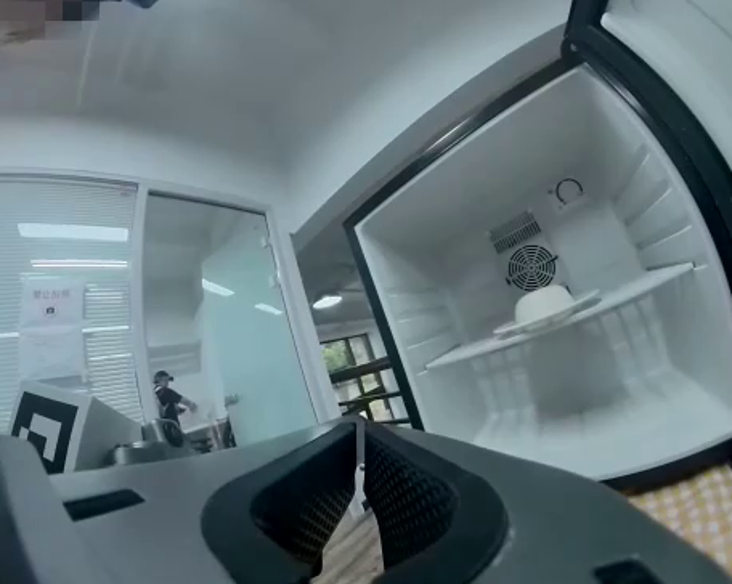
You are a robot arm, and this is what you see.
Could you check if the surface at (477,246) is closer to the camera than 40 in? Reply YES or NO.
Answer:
YES.
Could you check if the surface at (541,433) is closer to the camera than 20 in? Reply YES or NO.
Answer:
YES.
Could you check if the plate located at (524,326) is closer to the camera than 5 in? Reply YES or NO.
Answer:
NO.
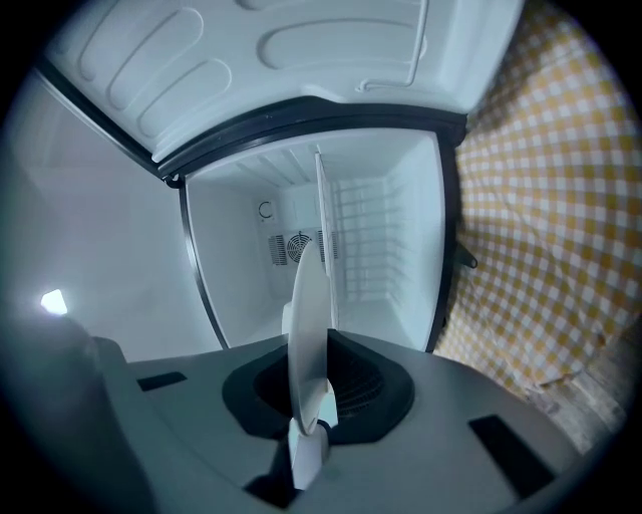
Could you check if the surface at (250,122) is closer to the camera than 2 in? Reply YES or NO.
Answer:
NO.
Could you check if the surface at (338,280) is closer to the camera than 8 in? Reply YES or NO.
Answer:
NO.
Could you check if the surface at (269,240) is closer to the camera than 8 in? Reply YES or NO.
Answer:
NO.
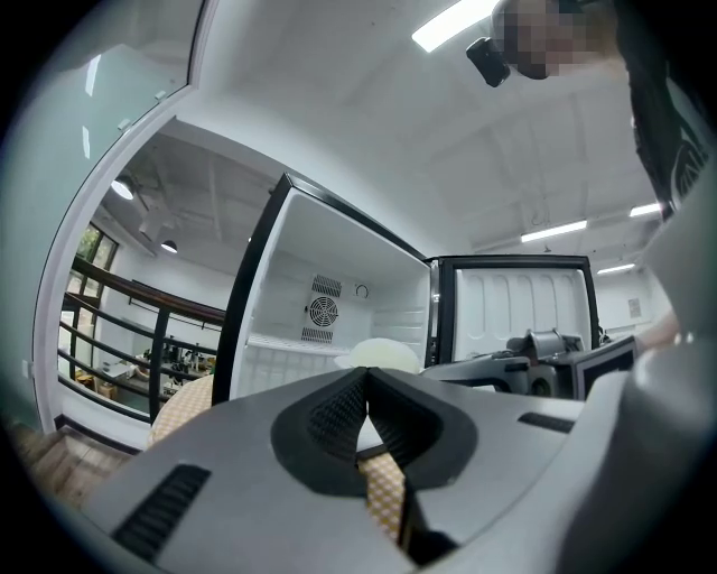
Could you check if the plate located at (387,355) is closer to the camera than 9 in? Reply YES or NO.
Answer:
YES.
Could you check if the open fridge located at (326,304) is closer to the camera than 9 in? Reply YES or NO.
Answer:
NO.
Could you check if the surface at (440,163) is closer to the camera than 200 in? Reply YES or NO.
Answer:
YES.
